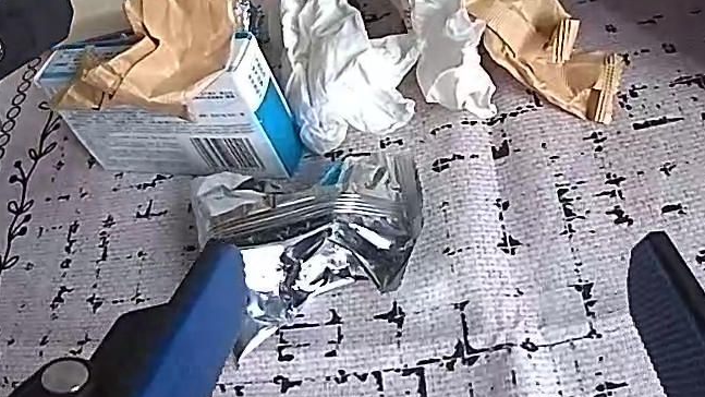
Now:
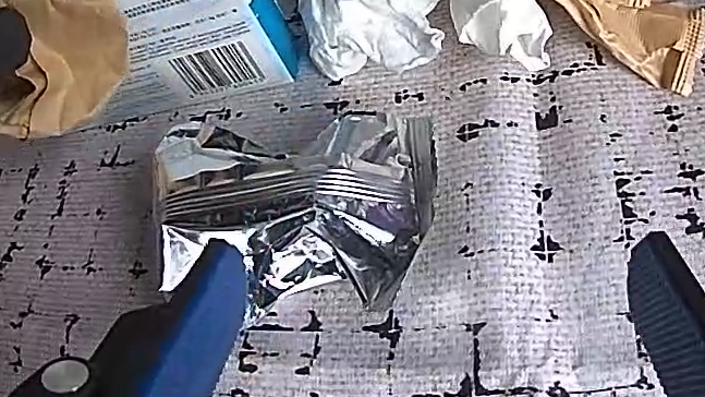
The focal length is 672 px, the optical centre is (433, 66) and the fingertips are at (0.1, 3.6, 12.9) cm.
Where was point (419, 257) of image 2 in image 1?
[413, 260]
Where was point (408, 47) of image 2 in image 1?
[385, 116]
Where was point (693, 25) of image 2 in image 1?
[608, 68]
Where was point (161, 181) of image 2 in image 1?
[204, 217]
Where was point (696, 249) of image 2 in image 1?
[623, 234]
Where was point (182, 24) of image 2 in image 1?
[197, 114]
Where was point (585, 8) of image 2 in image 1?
[521, 66]
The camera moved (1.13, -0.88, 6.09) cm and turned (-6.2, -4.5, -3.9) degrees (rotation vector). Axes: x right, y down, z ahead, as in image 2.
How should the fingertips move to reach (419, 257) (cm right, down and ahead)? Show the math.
Same point in image 1: (413, 260)
Lens distortion: small
Corrected for the turn = (413, 260) rotated by (6.2, 4.5, 3.9) degrees = (455, 183)
Disparity in y = 183 − 257 = -74 px
Pixels from centre = 183 − 66 = 117 px
Depth = (focal length × move down − pixels from centre × move ahead) / disparity = (672 × (-0.88) − 117 × 6.09) / (-74) = (-591.36 − 712.53) / (-74) = -1303.89 / (-74) = 17.6 cm
Right of the camera = (x − centre x) × depth / focal length = (419 − 433) × 17.6 / 672 = -0.4 cm
Down from the camera = (y − centre y) × depth / focal length = (257 − 66) × 17.6 / 672 = 5.0 cm
From the fingertips = (right, down, depth) − fingertips = (-0.4, 5.0, 17.6) − (0.1, 3.6, 12.9) = (-0.5, 1.4, 4.7) cm
Would closing now pinch that exact spot? no
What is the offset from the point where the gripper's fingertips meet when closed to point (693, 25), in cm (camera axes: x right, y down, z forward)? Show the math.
Same point in image 1: (608, 68)
Lens distortion: too large to triangulate
Depth by eye ≈ 20.1 cm
Right of the camera ≈ 8.2 cm
Down from the camera ≈ -1.3 cm
From the fingertips = (right, down, depth) − fingertips = (8.2, -1.3, 20.1) − (0.1, 3.6, 12.9) = (8.1, -4.9, 7.2) cm
Would closing now pinch that exact spot? no
